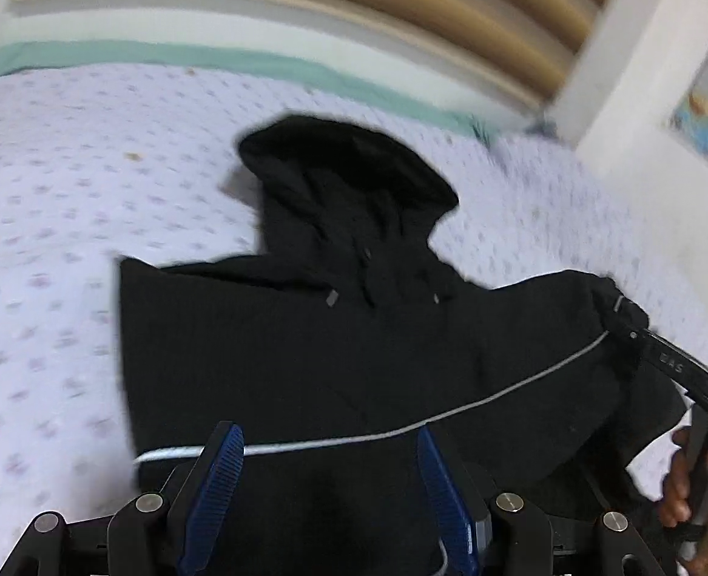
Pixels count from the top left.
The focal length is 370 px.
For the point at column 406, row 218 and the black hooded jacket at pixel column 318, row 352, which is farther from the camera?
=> the point at column 406, row 218
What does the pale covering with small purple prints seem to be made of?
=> Fabric
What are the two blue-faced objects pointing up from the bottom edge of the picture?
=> They are the two fingers of a gripper.
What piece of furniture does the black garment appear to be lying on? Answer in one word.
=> Bed
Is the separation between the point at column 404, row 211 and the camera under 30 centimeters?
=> no
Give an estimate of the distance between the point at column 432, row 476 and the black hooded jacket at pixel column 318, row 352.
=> 18.2 centimeters
